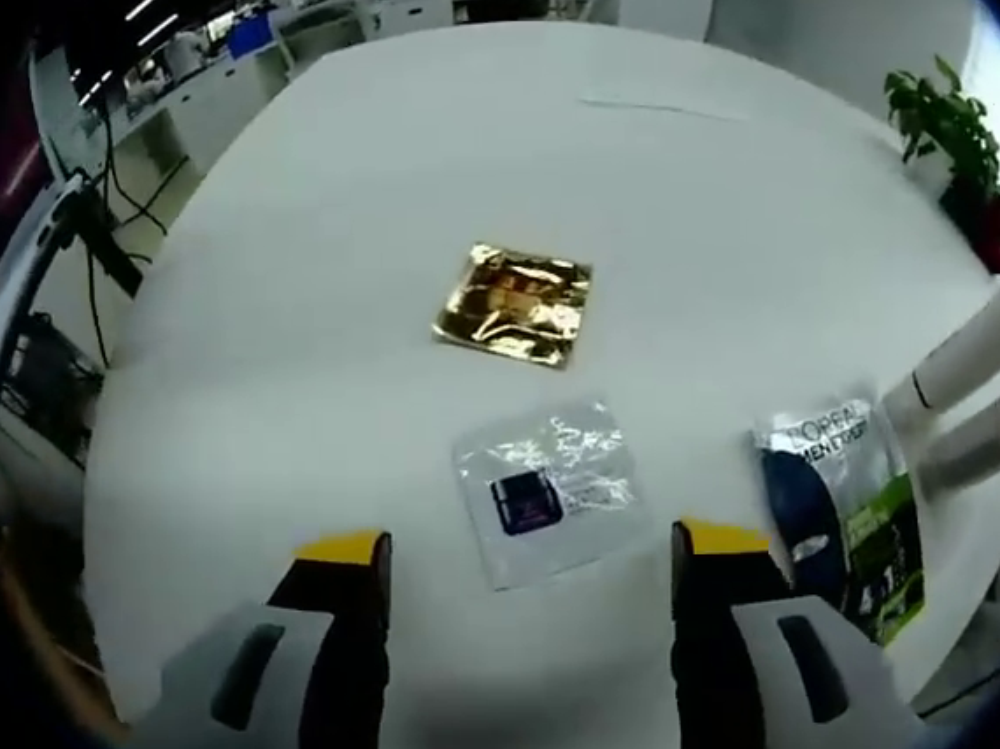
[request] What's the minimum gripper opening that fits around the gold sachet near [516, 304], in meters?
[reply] About 0.064m across.
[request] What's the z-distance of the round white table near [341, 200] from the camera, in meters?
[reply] Roughly 0.227m.
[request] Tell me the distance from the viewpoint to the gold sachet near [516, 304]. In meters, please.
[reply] I'd estimate 0.178m.
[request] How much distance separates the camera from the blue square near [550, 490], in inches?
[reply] It's 5.3in away.
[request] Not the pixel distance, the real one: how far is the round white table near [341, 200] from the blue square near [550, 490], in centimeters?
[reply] Straight line: 23.4cm.
